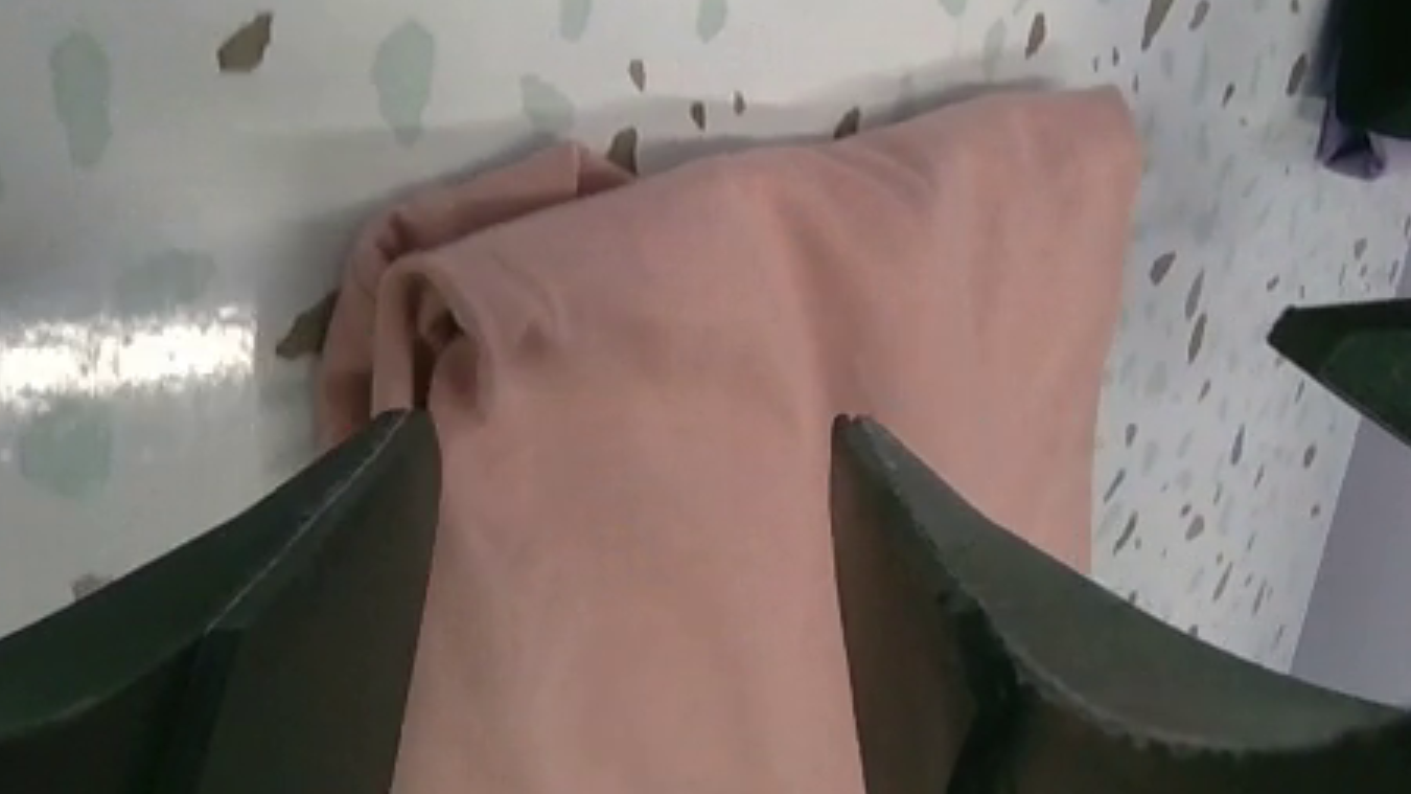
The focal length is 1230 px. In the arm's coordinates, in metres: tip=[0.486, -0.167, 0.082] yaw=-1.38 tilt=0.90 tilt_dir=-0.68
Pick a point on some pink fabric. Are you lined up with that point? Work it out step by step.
Pink fabric: at (631, 789)
Where the gripper would land if lowered straight down: (416, 328)
Error right in the picture ~ 0.040 m
Error up in the picture ~ -0.106 m
Picture right, in the arm's axes = (cos(yaw), sin(yaw)) = (cos(-1.38), sin(-1.38)) = (0.190, -0.982)
Picture up, in the arm's axes = (-sin(yaw), cos(yaw)) = (0.982, 0.190)
Move = error right * picture right + error up * picture up = 0.040 * (0.190, -0.982) + (-0.106) * (0.982, 0.190) = (-0.096, -0.059) m
Goal = tip + move = (0.486, -0.167) + (-0.096, -0.059) = (0.390, -0.226) m
Distance to move = sqrt((-0.096)**2 + (-0.059)**2) = 0.113 m
Lined up (within 0.02 m)? 0.113 >= 0.02, so no
